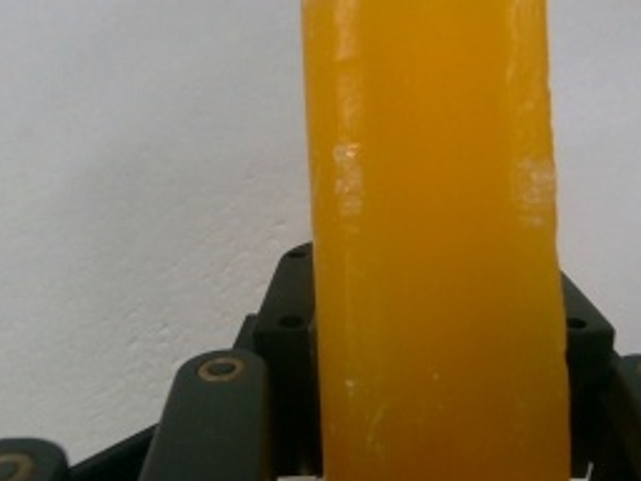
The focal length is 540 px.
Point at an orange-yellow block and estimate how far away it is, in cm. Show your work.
Location: (439, 304)
Edges: (319, 305), (559, 294)
Span in the image = sqrt((559 - 319)^2 + (305 - 294)^2) = 240 px
Actual span ≈ 3.4 cm
Depth = focal length * actual span / span in the image = 540 * 3.4 / 240 = 7.7 cm
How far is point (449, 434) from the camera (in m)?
0.07
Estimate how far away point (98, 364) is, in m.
0.14
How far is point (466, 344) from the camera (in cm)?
7.4
